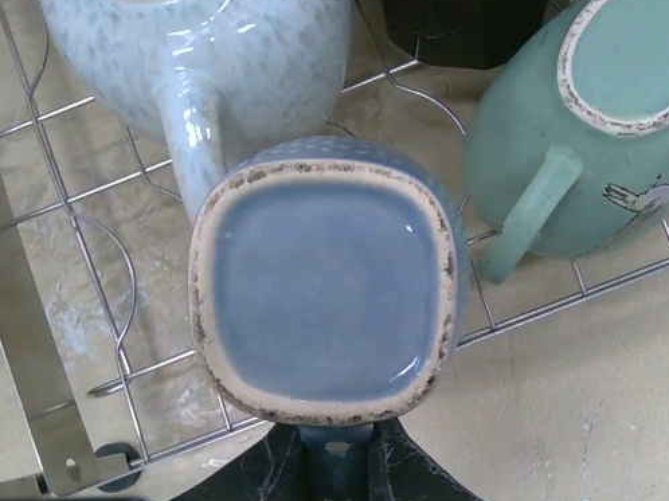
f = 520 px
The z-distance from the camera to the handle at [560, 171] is 15.8 cm.
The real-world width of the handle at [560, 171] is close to 1.1 cm.
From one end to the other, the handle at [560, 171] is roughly 4.9 cm.
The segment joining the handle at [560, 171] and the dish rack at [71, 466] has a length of 21.1 cm.
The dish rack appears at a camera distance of 20.7 cm.
